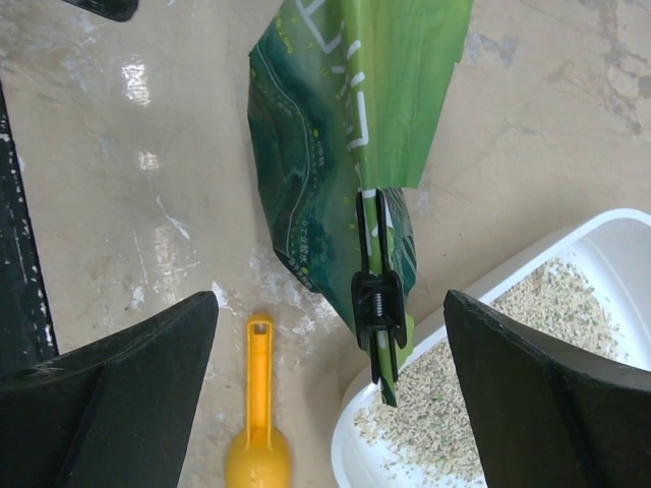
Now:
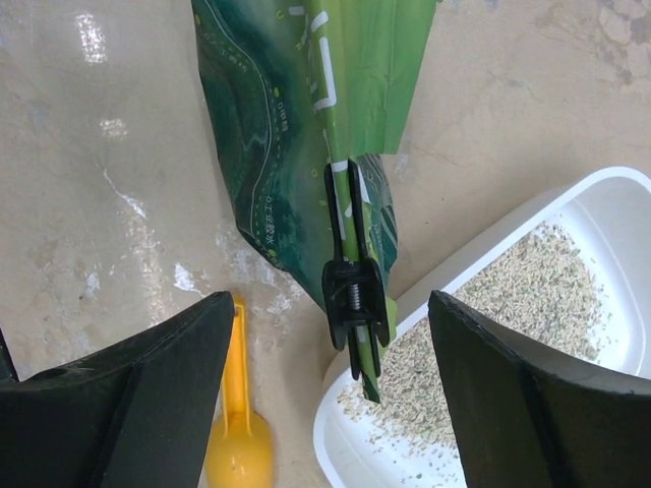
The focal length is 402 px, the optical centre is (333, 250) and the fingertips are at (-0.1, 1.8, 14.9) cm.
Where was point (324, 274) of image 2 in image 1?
[353, 282]
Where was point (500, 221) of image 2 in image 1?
[515, 256]
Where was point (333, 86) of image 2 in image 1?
[366, 129]
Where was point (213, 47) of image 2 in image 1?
[264, 95]
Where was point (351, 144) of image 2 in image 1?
[378, 178]
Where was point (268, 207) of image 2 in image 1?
[303, 230]
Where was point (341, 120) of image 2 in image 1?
[371, 156]
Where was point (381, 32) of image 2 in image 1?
[407, 85]
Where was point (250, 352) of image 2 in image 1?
[274, 369]
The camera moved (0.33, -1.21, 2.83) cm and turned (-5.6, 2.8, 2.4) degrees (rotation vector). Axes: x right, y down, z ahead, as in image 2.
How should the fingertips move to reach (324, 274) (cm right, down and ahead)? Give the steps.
In image 1: (353, 282)
Lens distortion: small
Corrected for the turn = (353, 282) rotated by (5.6, -2.8, -2.4) degrees = (334, 242)
Shift in y = 242 − 274 = -32 px
Pixels from centre = 242 − 250 = -8 px
Depth = (focal length × move down − pixels from centre × move ahead) ÷ shift = (402 × (-1.21) − (-8) × 2.83) ÷ (-32) = (-486.42 − (-22.64)) ÷ (-32) = -463.78 ÷ (-32) = 14.5 cm
Right of the camera = (x − centre x) × depth ÷ focal length = (324 − 333) × 14.5 ÷ 402 = -0.3 cm
Down from the camera = (y − centre y) × depth ÷ focal length = (274 − 250) × 14.5 ÷ 402 = 0.9 cm
Offset = (right, down, depth) − fingertips = (-0.3, 0.9, 14.5) − (-0.1, 1.8, 14.9) = (-0.2, -0.9, -0.4) cm
Between the fingers? yes
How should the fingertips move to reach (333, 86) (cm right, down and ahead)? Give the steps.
In image 1: (366, 129)
Lens distortion: small
Corrected for the turn = (366, 129) rotated by (5.6, -2.8, -2.4) degrees = (341, 84)
Shift in x = 341 − 333 = 8 px, too small to triangulate
Depth by eye ≈ 13.7 cm
Right of the camera = (x − centre x) × depth ÷ focal length = (333 − 333) × 13.7 ÷ 402 = 0.0 cm
Down from the camera = (y − centre y) × depth ÷ focal length = (86 − 250) × 13.7 ÷ 402 = -5.6 cm
Offset = (right, down, depth) − fingertips = (0.0, -5.6, 13.7) − (-0.1, 1.8, 14.9) = (0.1, -7.4, -1.2) cm
Between the fingers? no
